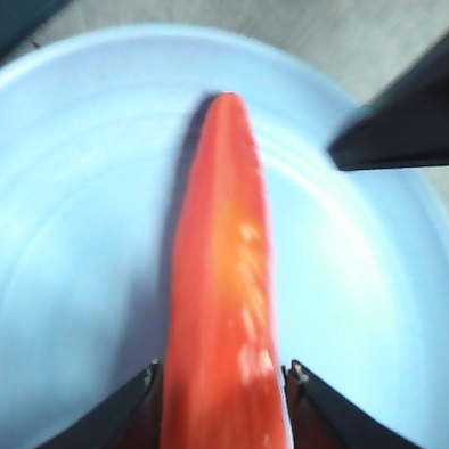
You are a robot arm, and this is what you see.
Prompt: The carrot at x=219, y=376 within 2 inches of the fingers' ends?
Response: Yep

